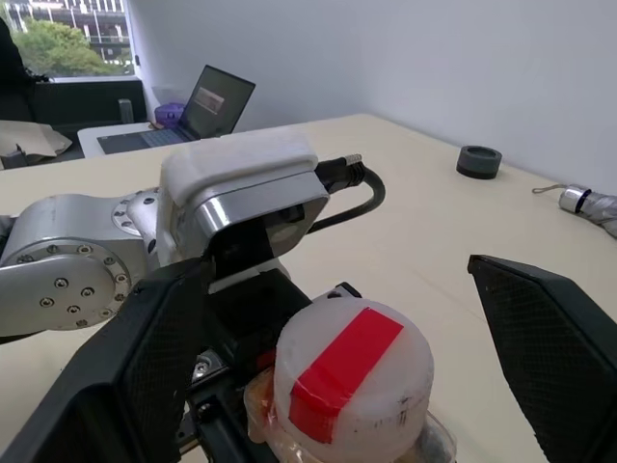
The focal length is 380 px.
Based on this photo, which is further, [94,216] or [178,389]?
[94,216]

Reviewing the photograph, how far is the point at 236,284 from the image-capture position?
0.149 m

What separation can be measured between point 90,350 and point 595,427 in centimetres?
8.3

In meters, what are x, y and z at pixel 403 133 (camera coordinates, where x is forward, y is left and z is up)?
(0.776, -0.205, 0.204)

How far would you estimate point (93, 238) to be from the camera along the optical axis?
179mm

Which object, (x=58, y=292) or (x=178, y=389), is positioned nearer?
(x=178, y=389)

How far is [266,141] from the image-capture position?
0.390 feet

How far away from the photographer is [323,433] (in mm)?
88

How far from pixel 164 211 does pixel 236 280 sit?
3.8 centimetres

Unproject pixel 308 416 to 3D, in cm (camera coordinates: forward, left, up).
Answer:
(8.9, -0.1, -4.3)

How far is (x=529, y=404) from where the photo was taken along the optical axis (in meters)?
0.077

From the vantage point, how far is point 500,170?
63.6cm

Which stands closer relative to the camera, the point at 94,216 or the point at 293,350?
the point at 293,350

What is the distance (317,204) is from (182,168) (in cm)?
4.3

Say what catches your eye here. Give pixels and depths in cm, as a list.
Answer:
- cap (352, 381): 9.0 cm

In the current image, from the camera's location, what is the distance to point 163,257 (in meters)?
0.157

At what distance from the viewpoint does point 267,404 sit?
11.5 cm
